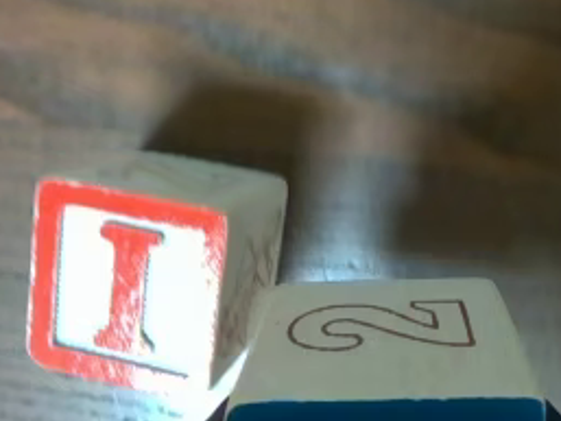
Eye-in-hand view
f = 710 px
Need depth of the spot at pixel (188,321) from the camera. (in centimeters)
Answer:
10.5 cm
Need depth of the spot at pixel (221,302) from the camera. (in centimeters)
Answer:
10.4 cm
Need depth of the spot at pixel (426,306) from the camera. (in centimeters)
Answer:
8.7 cm
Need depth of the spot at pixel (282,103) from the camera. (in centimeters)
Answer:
12.7 cm
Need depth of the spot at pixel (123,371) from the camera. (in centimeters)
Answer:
11.0 cm
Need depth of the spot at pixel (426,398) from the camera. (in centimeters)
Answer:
6.7 cm
